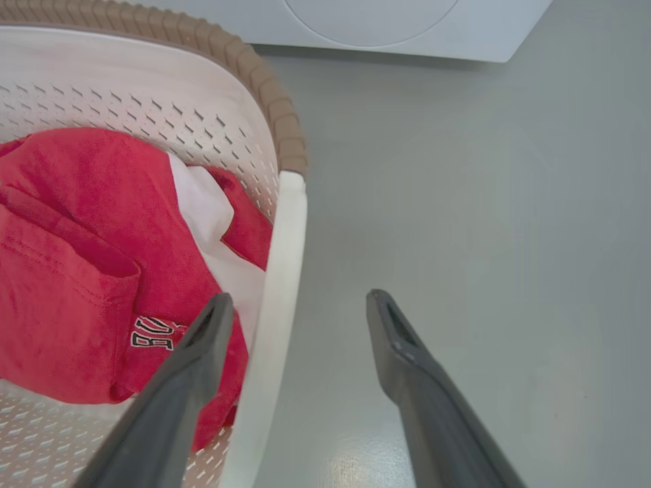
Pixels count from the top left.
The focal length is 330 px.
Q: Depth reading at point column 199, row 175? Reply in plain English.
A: Roughly 18.3 cm.
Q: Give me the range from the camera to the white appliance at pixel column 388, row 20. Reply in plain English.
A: 21.1 cm.
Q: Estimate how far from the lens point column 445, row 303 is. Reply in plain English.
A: Approximately 24.1 cm.
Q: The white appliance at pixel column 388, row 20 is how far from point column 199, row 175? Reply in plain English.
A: I'd say 15.4 cm.
